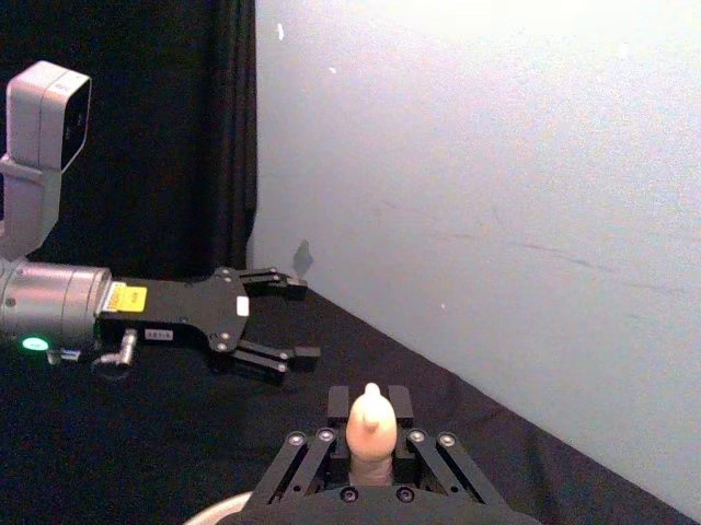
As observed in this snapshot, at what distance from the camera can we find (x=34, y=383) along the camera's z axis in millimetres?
427

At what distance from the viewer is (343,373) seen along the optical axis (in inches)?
19.72

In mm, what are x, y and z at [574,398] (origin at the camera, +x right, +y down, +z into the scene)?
(220, 132, 416)

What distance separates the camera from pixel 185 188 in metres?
0.91

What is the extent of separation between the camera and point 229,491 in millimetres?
323

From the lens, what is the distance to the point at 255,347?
29.3 cm

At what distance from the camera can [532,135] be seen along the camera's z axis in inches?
16.79

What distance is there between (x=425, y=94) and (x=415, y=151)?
0.07 m

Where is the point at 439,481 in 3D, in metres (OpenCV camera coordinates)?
(0.024, 0.058, 0.114)

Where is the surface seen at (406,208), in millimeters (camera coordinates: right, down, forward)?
(78, -73, 575)

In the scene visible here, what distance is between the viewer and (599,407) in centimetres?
39.8

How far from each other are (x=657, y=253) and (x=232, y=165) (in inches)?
30.21

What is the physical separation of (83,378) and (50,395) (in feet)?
0.11

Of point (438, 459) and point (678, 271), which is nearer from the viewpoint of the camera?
point (438, 459)

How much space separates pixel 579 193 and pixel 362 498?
38.6 cm

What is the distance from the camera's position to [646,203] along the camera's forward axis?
13.93 inches

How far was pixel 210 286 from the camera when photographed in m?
0.33

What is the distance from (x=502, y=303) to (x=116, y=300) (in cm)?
37.3

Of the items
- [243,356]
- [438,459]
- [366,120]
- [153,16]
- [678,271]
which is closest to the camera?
[438,459]

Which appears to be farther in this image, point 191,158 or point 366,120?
point 191,158

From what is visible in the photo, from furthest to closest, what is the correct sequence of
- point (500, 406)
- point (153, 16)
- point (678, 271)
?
1. point (153, 16)
2. point (500, 406)
3. point (678, 271)

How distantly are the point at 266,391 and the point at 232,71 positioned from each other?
676 millimetres

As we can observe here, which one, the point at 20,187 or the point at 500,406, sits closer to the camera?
the point at 20,187
